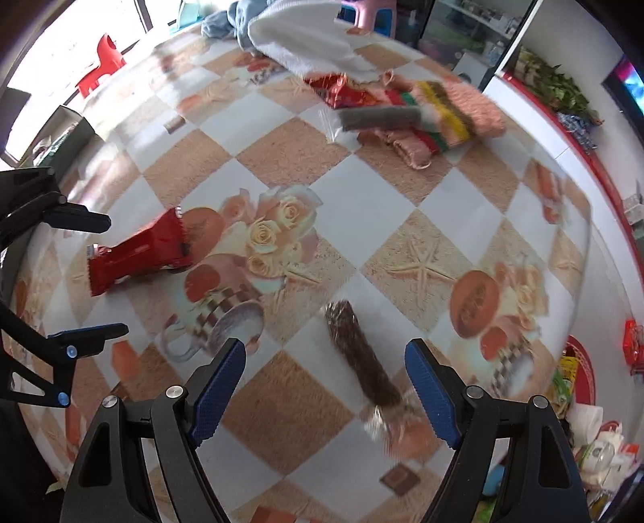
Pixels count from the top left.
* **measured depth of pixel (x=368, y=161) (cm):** 17
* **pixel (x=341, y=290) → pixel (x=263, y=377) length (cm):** 7
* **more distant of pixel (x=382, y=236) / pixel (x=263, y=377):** pixel (x=382, y=236)
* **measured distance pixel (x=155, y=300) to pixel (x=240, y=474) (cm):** 13
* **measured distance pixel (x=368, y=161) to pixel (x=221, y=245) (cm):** 12
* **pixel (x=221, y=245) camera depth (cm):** 15
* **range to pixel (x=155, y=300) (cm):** 14
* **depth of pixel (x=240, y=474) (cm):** 12
